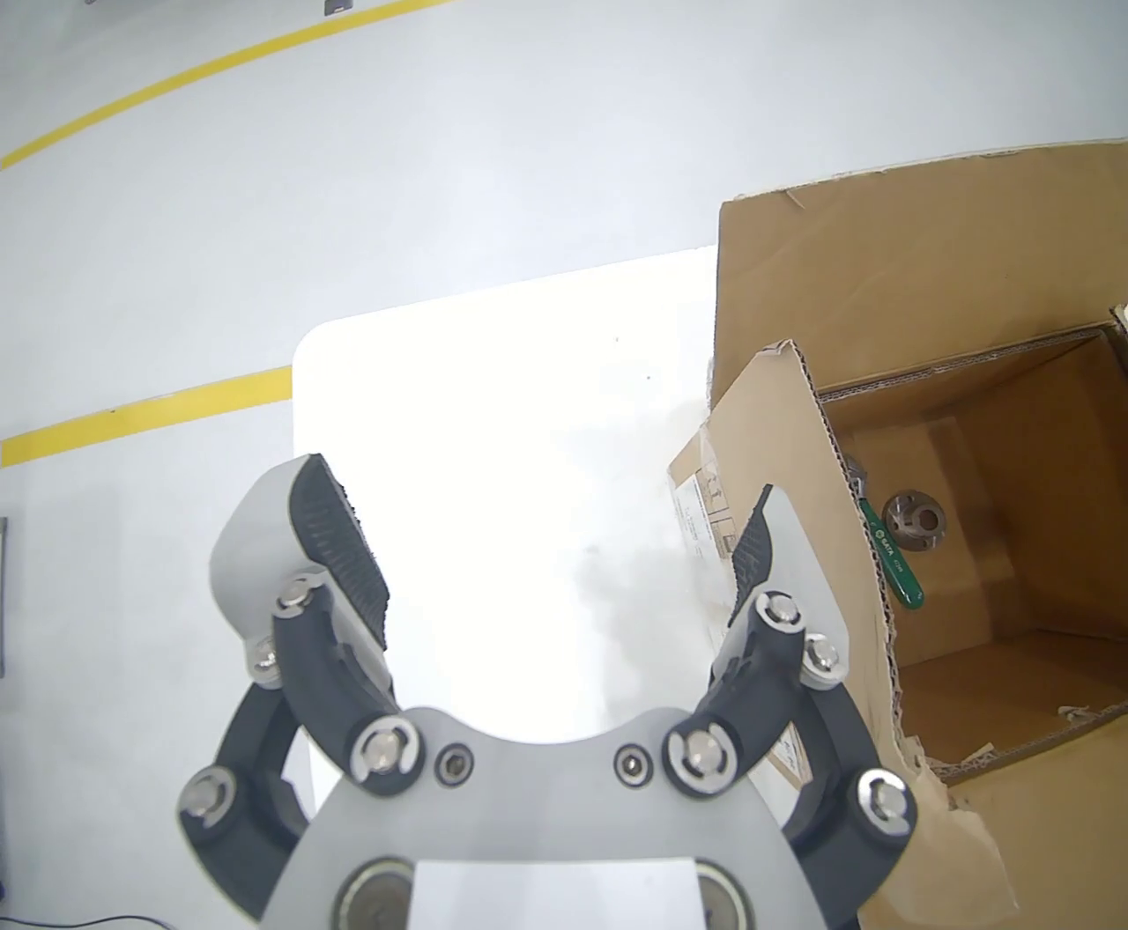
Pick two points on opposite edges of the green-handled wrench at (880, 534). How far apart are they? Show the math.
Actual size ≈ 14.3 cm
Opposite edges: (846, 464), (916, 609)
Size in the image = √((916 - 846)² + (609 - 464)²) = 161 px
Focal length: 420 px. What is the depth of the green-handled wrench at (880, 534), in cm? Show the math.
Distance from the camera = focal length × actual size / size in the image = 420 × 14.3 / 161 = 37.3 cm
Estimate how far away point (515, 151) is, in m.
1.269
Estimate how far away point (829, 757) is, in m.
0.073
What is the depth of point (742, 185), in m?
1.195
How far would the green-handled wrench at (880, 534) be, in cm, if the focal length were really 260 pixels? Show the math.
Distance from the camera = focal length × actual size / size in the image = 260 × 14.3 / 161 = 23.1 cm
